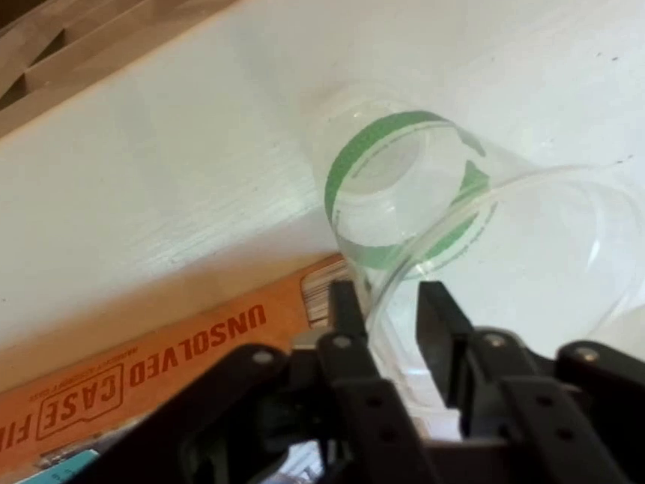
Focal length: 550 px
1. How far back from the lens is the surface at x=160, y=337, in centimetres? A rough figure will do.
Depth: 28 cm.
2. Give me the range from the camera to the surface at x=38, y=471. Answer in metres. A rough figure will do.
The surface at x=38, y=471 sits about 0.26 m away.
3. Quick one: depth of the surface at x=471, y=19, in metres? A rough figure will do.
I'd estimate 0.23 m.
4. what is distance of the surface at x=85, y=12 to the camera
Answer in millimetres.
Depth: 1056 mm.
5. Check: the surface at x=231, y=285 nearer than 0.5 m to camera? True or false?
True
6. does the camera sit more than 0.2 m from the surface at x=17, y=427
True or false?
True
